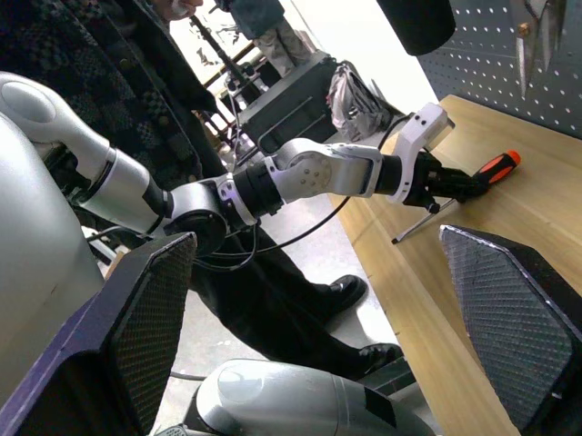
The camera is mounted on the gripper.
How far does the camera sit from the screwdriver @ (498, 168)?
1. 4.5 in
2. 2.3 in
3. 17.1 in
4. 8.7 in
3. 17.1 in
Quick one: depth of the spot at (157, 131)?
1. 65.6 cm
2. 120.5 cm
1. 65.6 cm
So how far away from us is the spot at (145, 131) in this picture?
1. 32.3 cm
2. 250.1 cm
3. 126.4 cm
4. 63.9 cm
4. 63.9 cm
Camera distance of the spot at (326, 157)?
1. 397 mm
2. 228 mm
1. 397 mm
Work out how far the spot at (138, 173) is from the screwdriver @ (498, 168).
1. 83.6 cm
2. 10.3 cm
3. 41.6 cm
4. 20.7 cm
3. 41.6 cm
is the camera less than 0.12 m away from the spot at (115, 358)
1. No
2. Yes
2. Yes
